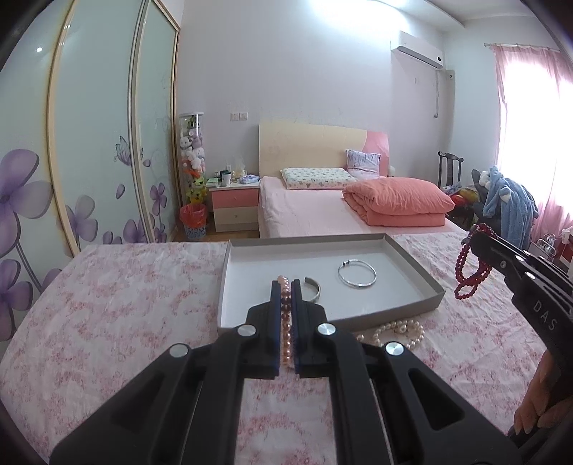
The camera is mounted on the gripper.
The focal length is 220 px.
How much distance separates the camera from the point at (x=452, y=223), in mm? ~1323 millimetres
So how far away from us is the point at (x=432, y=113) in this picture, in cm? ~218.8 centimetres
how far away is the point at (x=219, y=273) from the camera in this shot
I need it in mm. ~365 millimetres
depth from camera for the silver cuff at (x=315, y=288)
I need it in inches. ~13.1 inches
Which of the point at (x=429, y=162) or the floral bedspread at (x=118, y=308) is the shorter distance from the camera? the floral bedspread at (x=118, y=308)
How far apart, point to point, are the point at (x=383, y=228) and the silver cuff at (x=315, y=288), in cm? ~109.0 centimetres
